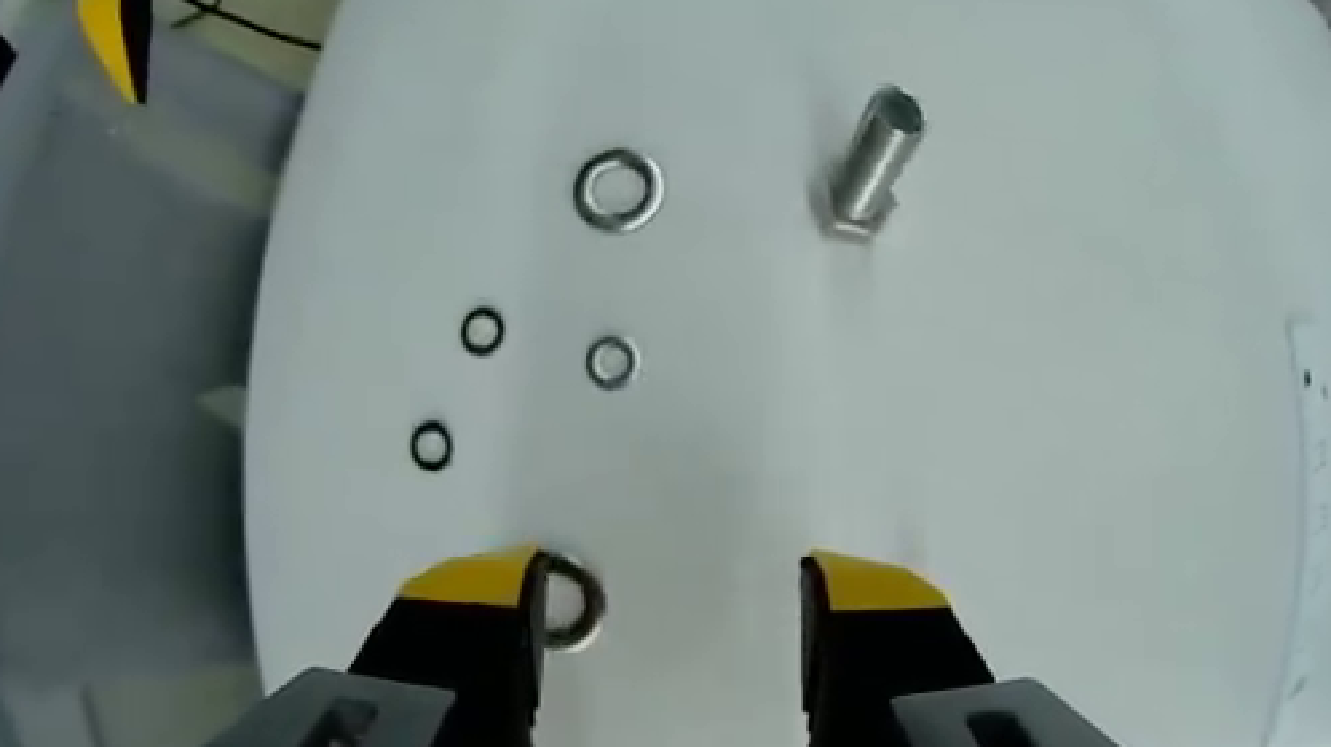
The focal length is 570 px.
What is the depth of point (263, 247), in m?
0.239
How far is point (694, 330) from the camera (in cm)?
20.0
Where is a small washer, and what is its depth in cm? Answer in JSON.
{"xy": [619, 159], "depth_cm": 22.0}
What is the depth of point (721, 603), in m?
0.173
